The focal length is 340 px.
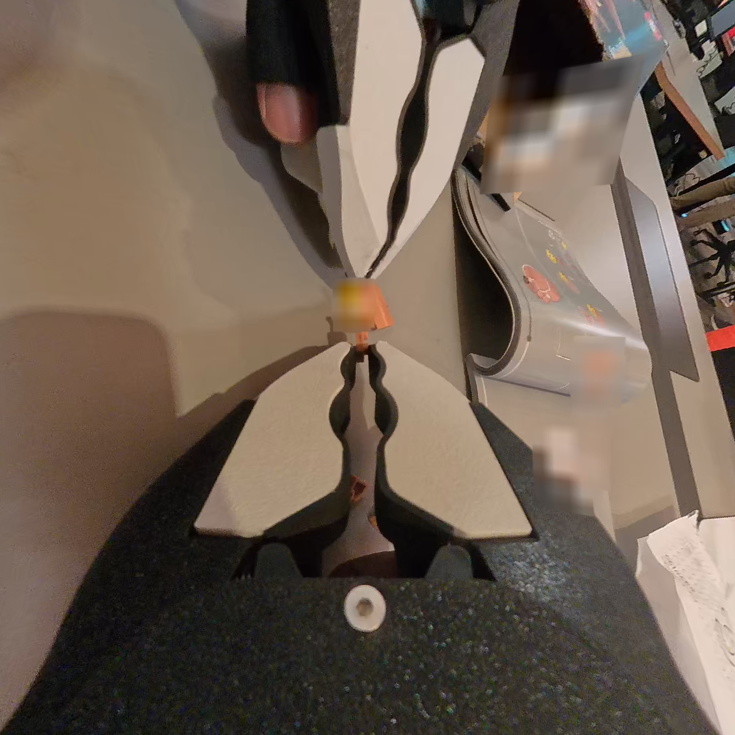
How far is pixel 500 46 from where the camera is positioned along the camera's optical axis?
5.36 inches

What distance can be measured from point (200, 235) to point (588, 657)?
0.163 m

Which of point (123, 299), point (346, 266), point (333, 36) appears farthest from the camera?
point (346, 266)

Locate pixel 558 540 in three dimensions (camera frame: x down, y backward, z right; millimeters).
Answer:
(32, -63, 35)

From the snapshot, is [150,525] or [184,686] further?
[150,525]

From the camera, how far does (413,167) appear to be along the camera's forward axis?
132 millimetres

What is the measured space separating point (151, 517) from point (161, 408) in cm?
6.2

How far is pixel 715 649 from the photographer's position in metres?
0.211

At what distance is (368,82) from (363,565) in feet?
0.560

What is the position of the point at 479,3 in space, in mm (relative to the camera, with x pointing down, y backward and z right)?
(-127, -122, 39)

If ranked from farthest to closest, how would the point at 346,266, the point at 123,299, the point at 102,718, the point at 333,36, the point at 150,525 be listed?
the point at 346,266, the point at 123,299, the point at 333,36, the point at 150,525, the point at 102,718

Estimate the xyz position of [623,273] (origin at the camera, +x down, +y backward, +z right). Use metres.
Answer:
(-0.097, -0.361, 0.263)

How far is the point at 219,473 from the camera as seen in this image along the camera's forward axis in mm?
73

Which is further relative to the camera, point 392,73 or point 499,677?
point 392,73

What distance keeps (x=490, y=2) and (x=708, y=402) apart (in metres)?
0.475

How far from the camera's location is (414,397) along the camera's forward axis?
98mm

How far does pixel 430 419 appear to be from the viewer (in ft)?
0.294

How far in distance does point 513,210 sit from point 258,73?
0.212 m

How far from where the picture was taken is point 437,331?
7.72 inches

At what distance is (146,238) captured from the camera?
0.127 metres

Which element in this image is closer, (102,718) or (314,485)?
(102,718)

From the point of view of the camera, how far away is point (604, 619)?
5.3 centimetres

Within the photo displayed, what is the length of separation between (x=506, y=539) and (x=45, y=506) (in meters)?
0.121
